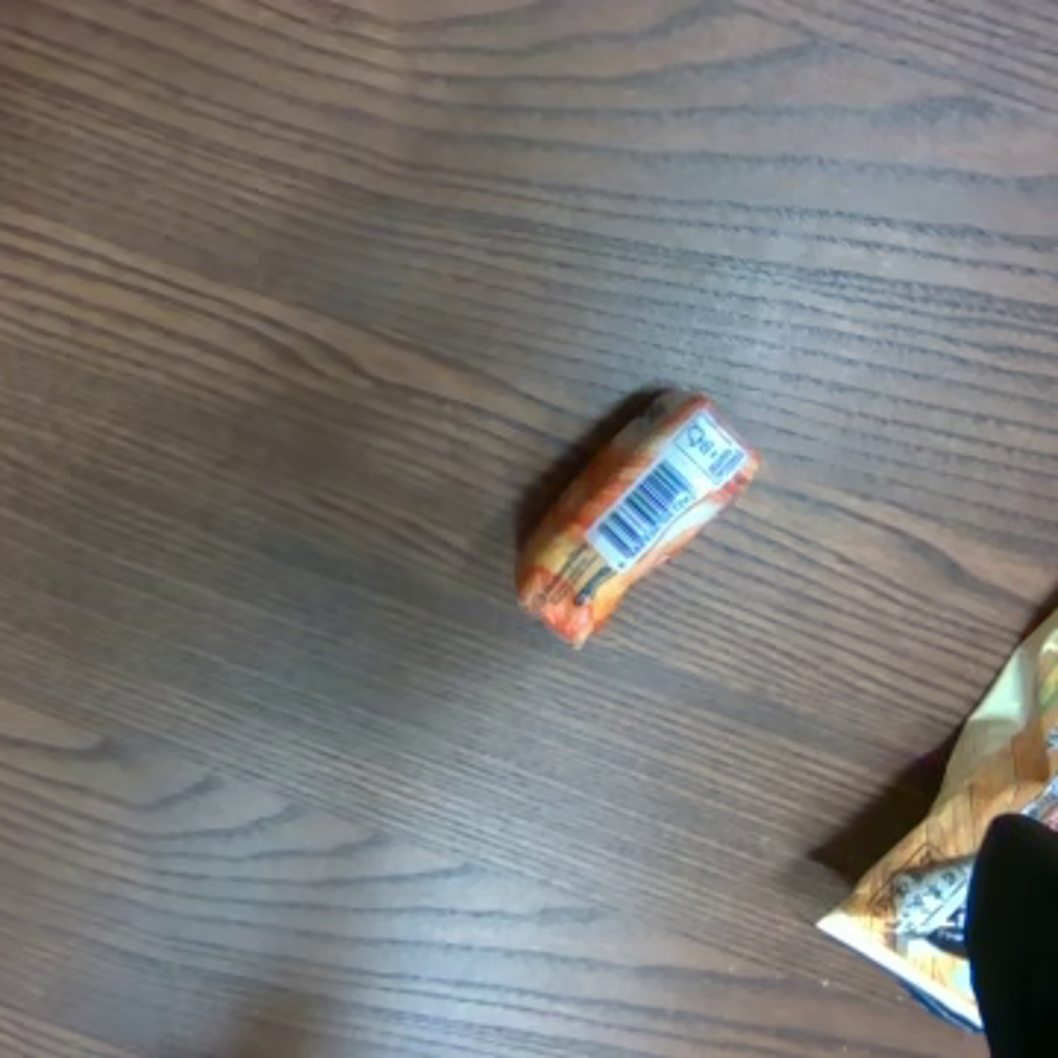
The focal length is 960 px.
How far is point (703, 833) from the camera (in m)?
0.326
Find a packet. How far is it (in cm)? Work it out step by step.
Position in the image: (671, 471)
Edge pixels: (526, 609), (722, 422)
Size in pixels = √((722 - 526)² + (609 - 422)²) = 271 px
Real size ≈ 7.2 cm
Depth = focal length × real size / size in pixels = 960 × 7.2 / 271 = 25.5 cm
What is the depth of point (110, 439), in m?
0.312
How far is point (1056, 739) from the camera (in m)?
0.303
